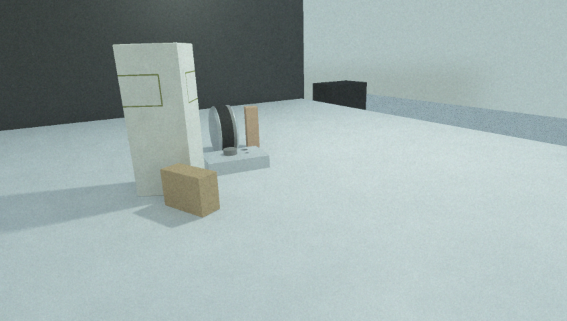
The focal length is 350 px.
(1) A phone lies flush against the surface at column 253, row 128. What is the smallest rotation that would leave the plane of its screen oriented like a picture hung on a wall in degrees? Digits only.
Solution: 0
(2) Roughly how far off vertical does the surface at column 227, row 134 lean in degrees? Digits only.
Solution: 2
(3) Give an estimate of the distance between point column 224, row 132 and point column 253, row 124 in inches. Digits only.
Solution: 3.3
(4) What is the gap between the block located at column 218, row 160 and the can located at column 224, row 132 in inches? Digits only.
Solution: 0.4
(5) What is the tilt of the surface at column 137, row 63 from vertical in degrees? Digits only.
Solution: 0
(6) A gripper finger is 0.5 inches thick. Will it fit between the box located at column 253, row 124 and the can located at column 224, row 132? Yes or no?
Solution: yes
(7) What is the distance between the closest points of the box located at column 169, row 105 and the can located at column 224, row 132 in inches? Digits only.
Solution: 3.2
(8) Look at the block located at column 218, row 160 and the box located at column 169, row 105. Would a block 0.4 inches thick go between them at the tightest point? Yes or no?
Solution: no
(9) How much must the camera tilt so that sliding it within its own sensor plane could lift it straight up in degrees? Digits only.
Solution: 17
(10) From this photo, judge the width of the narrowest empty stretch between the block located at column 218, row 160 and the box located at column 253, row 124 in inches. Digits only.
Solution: 2.3
